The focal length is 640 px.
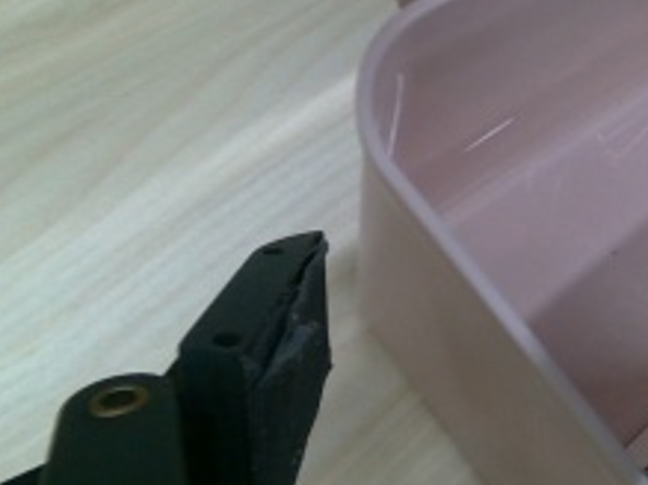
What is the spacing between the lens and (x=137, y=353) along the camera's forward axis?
0.225 m

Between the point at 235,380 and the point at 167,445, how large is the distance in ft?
0.036

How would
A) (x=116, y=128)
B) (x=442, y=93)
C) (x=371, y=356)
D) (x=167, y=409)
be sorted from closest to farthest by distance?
1. (x=167, y=409)
2. (x=442, y=93)
3. (x=371, y=356)
4. (x=116, y=128)

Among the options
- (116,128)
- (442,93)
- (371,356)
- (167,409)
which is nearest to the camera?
(167,409)

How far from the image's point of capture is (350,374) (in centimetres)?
22.0

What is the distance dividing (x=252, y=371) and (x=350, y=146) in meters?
0.185

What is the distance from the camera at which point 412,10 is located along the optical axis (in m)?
0.116

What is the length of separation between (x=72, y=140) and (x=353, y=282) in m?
0.115

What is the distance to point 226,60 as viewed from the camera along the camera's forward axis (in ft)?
0.867

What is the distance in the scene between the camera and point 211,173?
0.812 ft

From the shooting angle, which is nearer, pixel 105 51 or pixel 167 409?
pixel 167 409

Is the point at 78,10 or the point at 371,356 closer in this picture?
the point at 371,356

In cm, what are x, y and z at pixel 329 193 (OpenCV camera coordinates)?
(0.3, -1.8, 24.4)

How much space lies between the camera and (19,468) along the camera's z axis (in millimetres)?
214

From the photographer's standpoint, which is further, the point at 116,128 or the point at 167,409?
the point at 116,128

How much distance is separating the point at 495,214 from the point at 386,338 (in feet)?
0.221

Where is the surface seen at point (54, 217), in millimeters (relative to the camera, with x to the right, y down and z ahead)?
(-91, -9, 243)

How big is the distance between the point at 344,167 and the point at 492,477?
0.408 feet

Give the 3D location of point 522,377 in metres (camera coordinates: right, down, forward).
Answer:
(0.033, 0.022, 0.102)

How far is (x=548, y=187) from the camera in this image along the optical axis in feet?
0.790

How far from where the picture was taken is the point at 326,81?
26.1 cm

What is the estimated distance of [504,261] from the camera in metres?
0.231

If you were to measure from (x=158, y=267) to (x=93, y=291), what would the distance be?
0.022m
